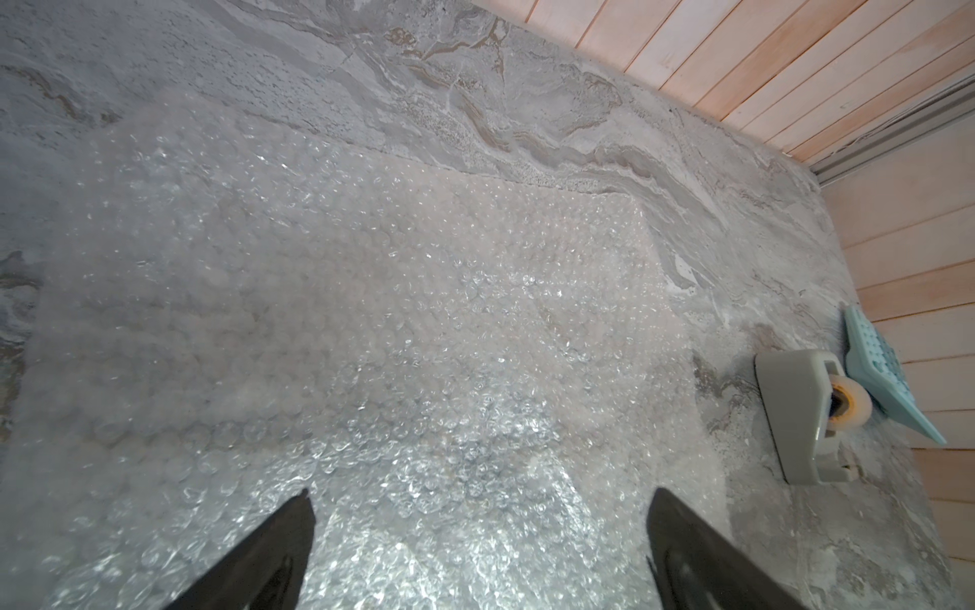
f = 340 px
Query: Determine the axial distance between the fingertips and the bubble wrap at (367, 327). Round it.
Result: 4 inches.
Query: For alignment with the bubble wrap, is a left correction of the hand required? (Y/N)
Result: Y.
